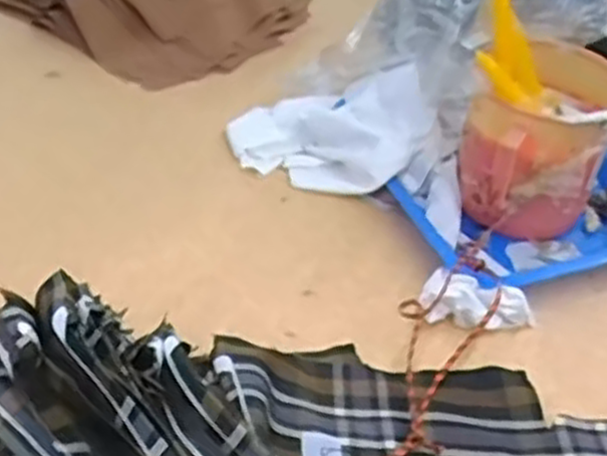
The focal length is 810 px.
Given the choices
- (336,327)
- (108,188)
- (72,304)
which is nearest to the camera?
(72,304)

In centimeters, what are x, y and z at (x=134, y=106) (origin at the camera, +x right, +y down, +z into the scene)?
(-16.1, -11.5, 77.4)

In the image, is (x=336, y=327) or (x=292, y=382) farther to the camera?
(x=336, y=327)

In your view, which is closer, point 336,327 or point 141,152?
point 336,327

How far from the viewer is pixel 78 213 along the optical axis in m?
0.66

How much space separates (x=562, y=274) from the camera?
2.019 ft

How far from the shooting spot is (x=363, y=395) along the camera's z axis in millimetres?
523

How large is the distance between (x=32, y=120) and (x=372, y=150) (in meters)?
0.32

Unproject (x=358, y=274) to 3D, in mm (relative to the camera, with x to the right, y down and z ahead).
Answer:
(43, 36, 626)

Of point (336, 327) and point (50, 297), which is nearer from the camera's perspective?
point (50, 297)

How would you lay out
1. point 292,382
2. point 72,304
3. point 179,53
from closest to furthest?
1. point 72,304
2. point 292,382
3. point 179,53

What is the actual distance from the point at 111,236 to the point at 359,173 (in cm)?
21.0

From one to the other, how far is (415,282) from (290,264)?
99 mm

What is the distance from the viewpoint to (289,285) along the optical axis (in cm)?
61.3

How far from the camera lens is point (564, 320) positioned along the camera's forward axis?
585mm

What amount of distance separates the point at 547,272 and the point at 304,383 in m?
0.22

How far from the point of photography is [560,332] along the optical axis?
0.58 m

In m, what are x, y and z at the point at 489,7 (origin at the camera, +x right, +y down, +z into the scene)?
(0.140, -0.166, 0.605)

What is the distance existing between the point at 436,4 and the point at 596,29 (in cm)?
12.5

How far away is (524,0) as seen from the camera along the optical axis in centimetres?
61.9

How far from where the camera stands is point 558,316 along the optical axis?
1.922 feet

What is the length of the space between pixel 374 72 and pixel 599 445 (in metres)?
0.39

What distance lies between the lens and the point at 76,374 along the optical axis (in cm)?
41.5
